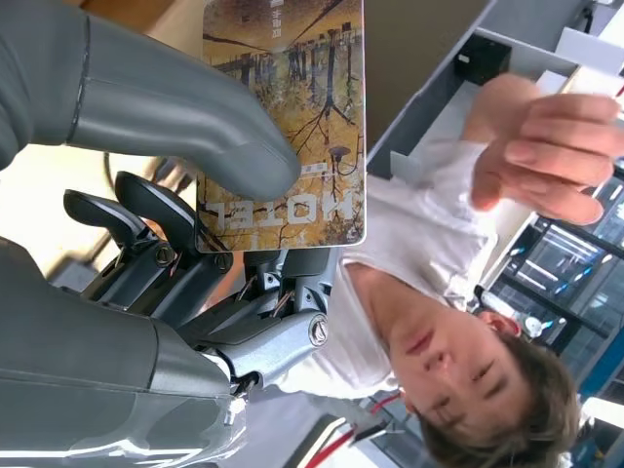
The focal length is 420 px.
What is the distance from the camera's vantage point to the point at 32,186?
0.374 metres

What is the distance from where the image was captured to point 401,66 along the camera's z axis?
11.99 inches

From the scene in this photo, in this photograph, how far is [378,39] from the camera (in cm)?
32.9

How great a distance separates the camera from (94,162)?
411 millimetres

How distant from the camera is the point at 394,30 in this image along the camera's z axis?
0.326 meters

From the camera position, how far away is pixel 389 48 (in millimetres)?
319

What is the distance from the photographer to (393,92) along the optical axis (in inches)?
11.68

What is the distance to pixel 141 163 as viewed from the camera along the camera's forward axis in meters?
0.460

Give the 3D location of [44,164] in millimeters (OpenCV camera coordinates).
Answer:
(-247, -64, 372)

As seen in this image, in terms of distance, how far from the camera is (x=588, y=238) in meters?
4.657
